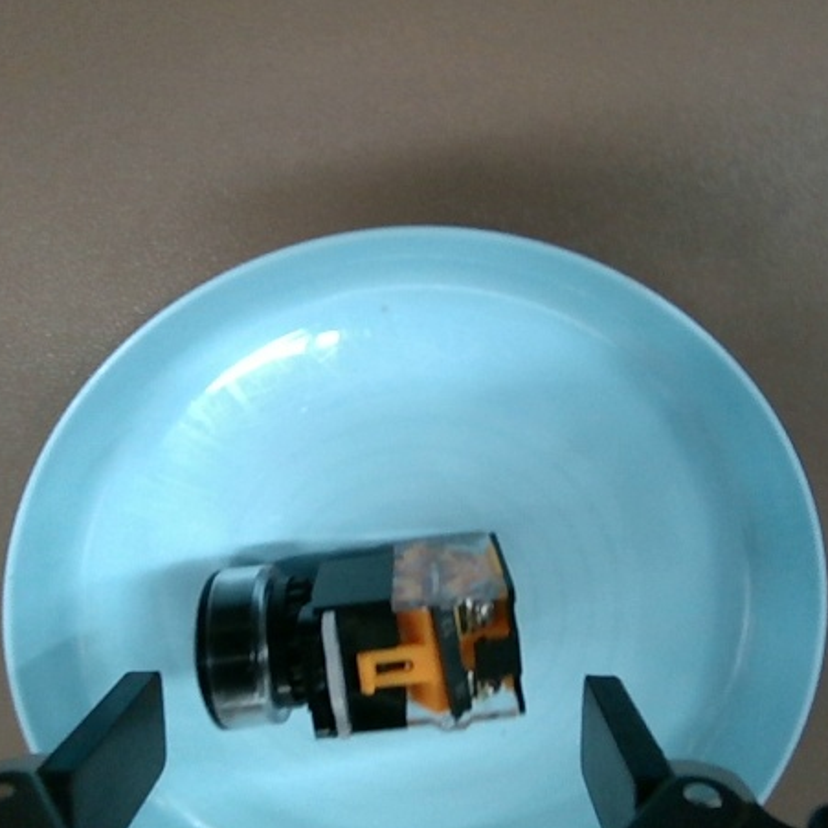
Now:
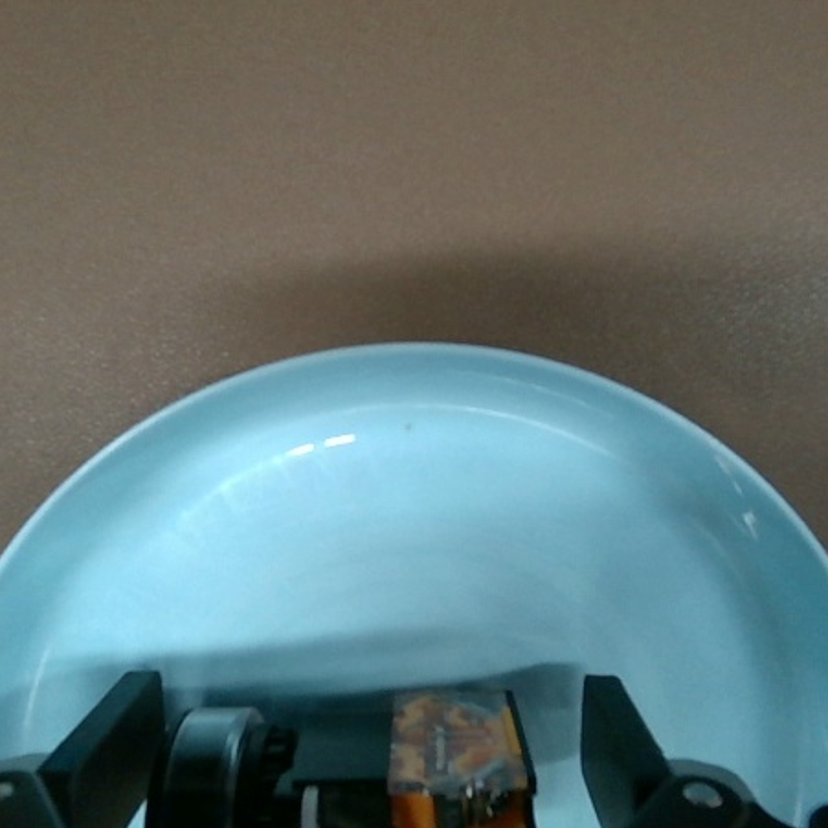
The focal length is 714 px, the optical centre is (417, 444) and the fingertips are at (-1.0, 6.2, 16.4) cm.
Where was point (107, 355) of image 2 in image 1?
[108, 269]
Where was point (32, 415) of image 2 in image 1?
[47, 331]
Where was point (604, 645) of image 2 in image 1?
[580, 501]
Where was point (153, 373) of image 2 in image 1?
[151, 282]
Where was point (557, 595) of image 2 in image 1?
[535, 455]
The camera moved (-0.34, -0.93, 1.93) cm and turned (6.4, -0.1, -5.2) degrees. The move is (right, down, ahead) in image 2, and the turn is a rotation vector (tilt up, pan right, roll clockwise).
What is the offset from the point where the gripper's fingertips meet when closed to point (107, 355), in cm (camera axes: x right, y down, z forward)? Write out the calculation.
Match in image 1: (108, 269)
Lens distortion: small
Without the rotation = (108, 269) rotated by (-6.4, 0.1, 5.2) degrees = (130, 325)
Disparity in y = 325 − 355 = -30 px
Pixels from centre = 325 − 444 = -119 px
Depth = (focal length × move down − pixels from centre × move ahead) / disparity = (714 × (-0.93) − (-119) × 1.93) / (-30) = (-664.02 − (-229.67)) / (-30) = -434.35 / (-30) = 14.5 cm
Right of the camera = (x − centre x) × depth / focal length = (107 − 417) × 14.5 / 714 = -6.3 cm
Down from the camera = (y − centre y) × depth / focal length = (355 − 444) × 14.5 / 714 = -1.8 cm
Offset = (right, down, depth) − fingertips = (-6.3, -1.8, 14.5) − (-1.0, 6.2, 16.4) = (-5.3, -8.0, -1.9) cm
Would the fingertips close on that exact spot? no
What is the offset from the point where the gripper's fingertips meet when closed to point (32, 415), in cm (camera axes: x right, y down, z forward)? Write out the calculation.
Match in image 1: (47, 331)
Lens distortion: small
Without the rotation = (47, 331) rotated by (-6.4, 0.1, 5.2) degrees = (62, 379)
Disparity in y = 379 − 415 = -36 px
Pixels from centre = 379 − 444 = -65 px
Depth = (focal length × move down − pixels from centre × move ahead) / disparity = (714 × (-0.93) − (-65) × 1.93) / (-36) = (-664.02 − (-125.45)) / (-36) = -538.57 / (-36) = 15.0 cm
Right of the camera = (x − centre x) × depth / focal length = (32 − 417) × 15.0 / 714 = -8.1 cm
Down from the camera = (y − centre y) × depth / focal length = (415 − 444) × 15.0 / 714 = -0.6 cm
Offset = (right, down, depth) − fingertips = (-8.1, -0.6, 15.0) − (-1.0, 6.2, 16.4) = (-7.1, -6.8, -1.4) cm
Would the fingertips close on that exact spot? no
